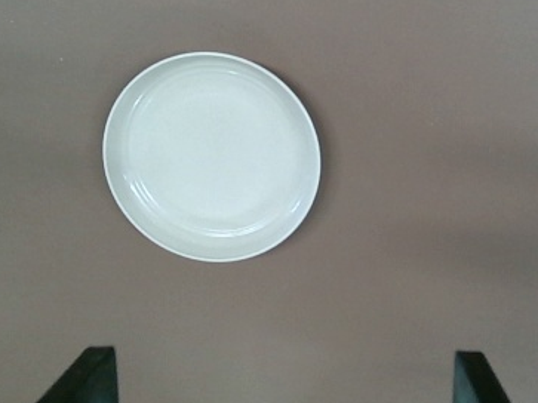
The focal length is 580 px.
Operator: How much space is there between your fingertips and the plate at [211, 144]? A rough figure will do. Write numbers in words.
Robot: thirty-nine centimetres
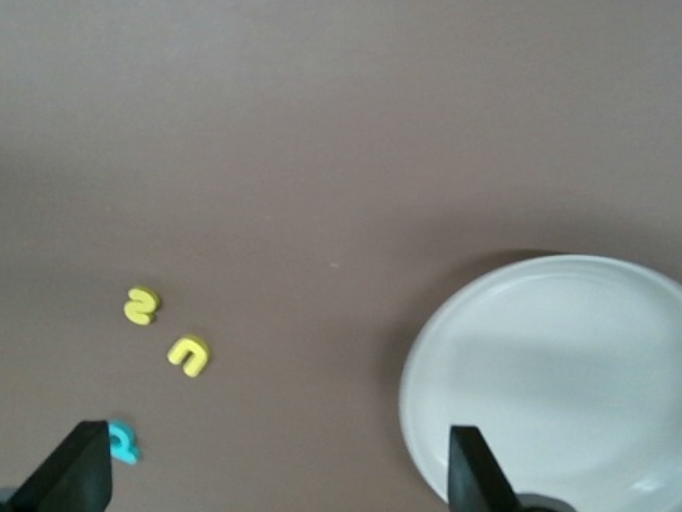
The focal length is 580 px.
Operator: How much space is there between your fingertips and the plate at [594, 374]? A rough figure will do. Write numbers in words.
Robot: twenty-seven centimetres
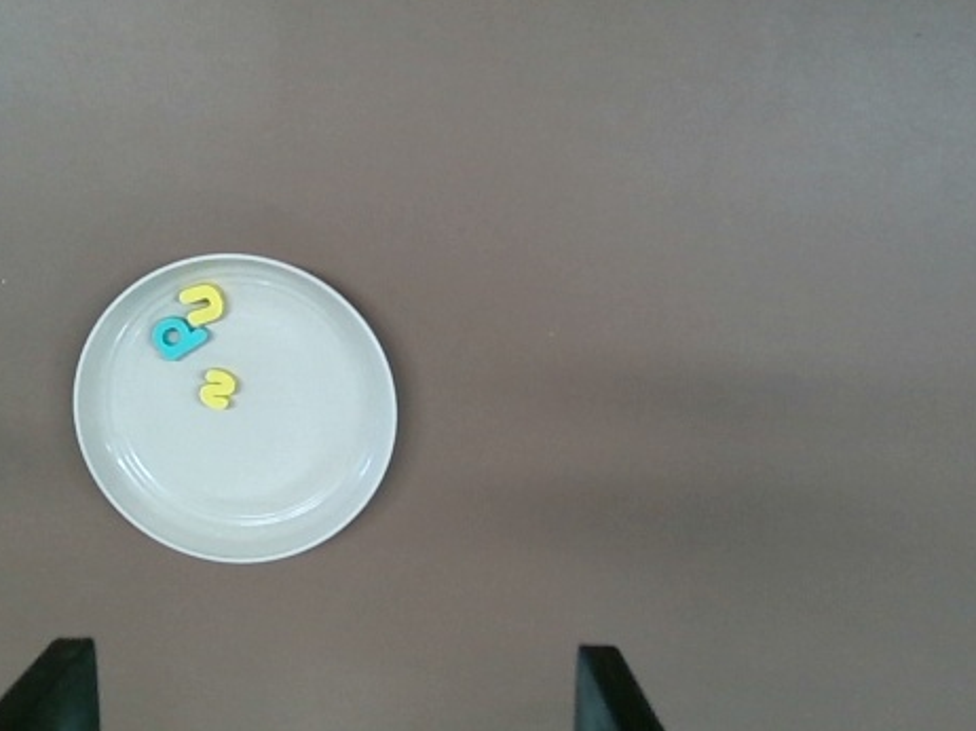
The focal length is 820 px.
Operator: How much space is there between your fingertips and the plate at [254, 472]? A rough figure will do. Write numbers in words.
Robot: thirty-eight centimetres
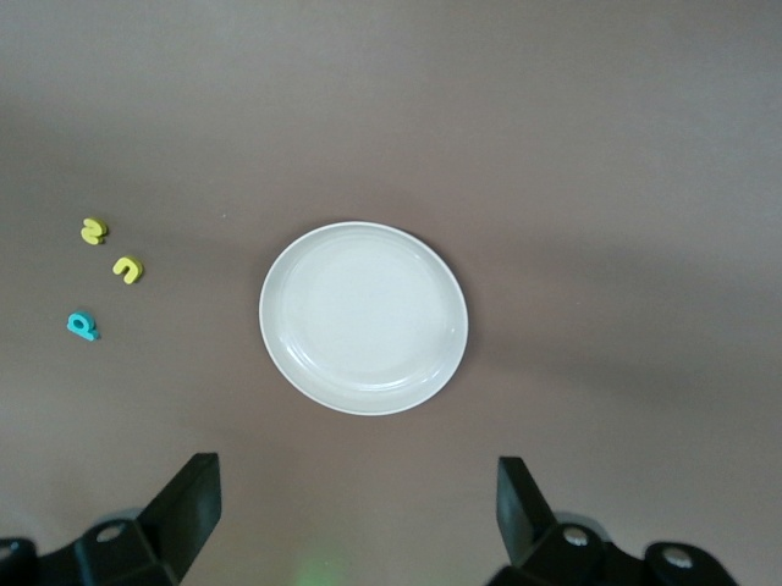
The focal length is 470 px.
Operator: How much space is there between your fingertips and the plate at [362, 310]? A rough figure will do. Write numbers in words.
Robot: thirty centimetres
